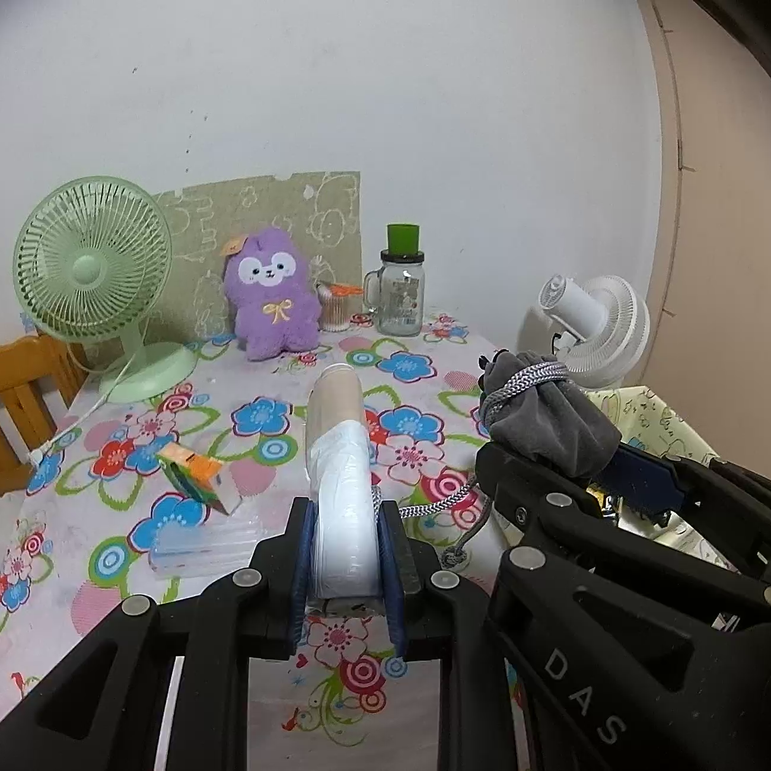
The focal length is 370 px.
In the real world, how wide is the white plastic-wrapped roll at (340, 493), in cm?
Maybe 2.0 cm.

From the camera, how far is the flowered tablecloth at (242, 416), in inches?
Maybe 17.2 in.

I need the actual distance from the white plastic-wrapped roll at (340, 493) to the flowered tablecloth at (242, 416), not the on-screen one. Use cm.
Somewhere around 34.6 cm.

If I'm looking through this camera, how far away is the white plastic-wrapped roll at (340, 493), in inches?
It's about 4.5 in away.

